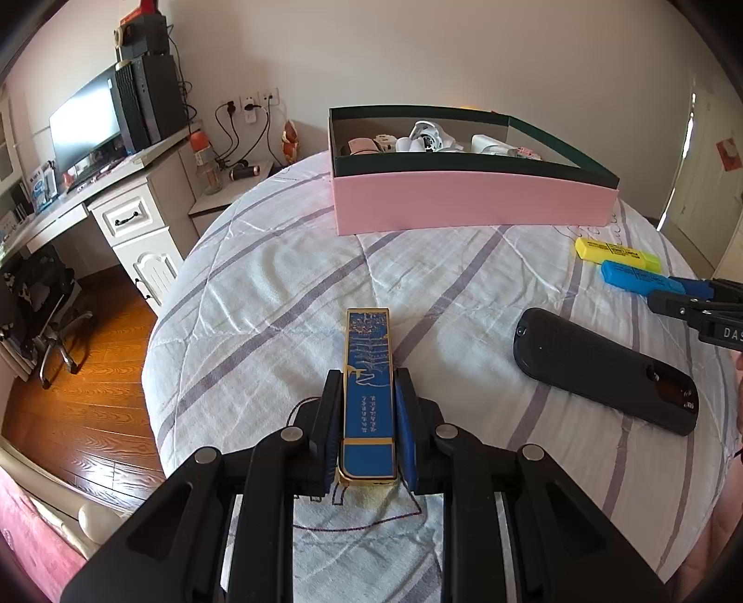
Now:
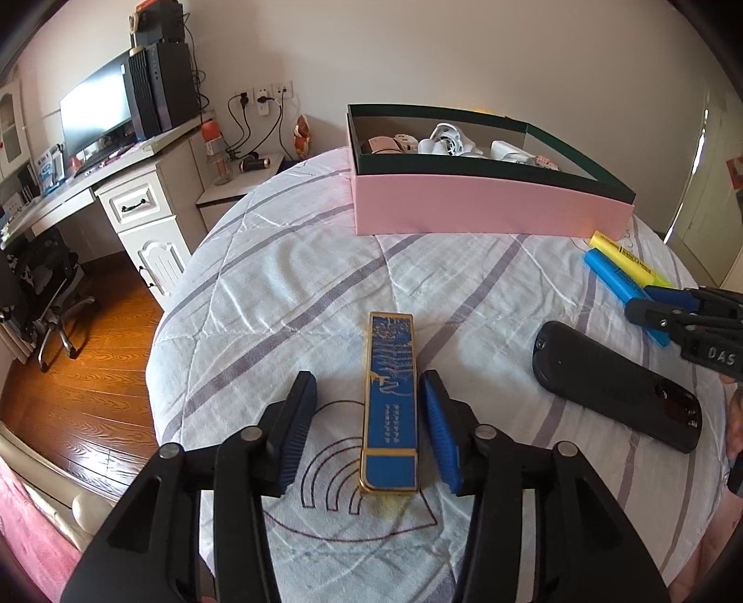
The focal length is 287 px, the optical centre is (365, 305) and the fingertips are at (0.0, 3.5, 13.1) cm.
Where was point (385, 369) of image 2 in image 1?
[361, 362]
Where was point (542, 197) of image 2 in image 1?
[524, 188]
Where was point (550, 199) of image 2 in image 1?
[533, 189]
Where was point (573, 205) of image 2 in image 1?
[556, 194]
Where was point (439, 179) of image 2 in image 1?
[418, 176]
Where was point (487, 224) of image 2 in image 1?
[469, 218]
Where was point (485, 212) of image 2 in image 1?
[465, 205]
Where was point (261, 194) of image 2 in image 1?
[246, 201]
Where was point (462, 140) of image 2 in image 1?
[441, 136]
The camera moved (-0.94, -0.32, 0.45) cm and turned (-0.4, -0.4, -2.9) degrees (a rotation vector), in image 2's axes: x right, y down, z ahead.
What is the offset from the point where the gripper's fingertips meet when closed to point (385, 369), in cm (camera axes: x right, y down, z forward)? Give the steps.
Match in image 1: (361, 362)
Lens distortion: small
Corrected for the turn = (361, 362) rotated by (0.4, 0.4, 2.9) degrees = (360, 360)
Shift in x = 360 - 385 = -25 px
Pixels from centre = 360 - 365 = -5 px
Depth = (focal length * move right - pixels from centre * move ahead) / shift = (287 * (-0.94) - (-5) * 0.45) / (-25) = (-269.78 - (-2.25)) / (-25) = -267.53 / (-25) = 10.7 cm
Right of the camera = (x - centre x) * depth / focal length = (385 - 365) * 10.7 / 287 = 0.7 cm
Down from the camera = (y - centre y) * depth / focal length = (369 - 305) * 10.7 / 287 = 2.4 cm
From the fingertips = (right, down, depth) - fingertips = (0.7, 2.4, 10.7) - (0.0, 3.5, 13.1) = (0.7, -1.1, -2.4) cm
Is that point where the fingertips would close? maybe
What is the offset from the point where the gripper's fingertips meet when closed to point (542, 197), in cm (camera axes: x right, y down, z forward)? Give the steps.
Match in image 1: (524, 188)
Lens distortion: too large to triangulate
Depth: about 17.9 cm
Right of the camera: about 13.7 cm
Down from the camera: about -8.3 cm
From the fingertips = (right, down, depth) - fingertips = (13.7, -8.3, 17.9) - (0.0, 3.5, 13.1) = (13.7, -11.8, 4.8) cm
Is that point where the fingertips would close? no
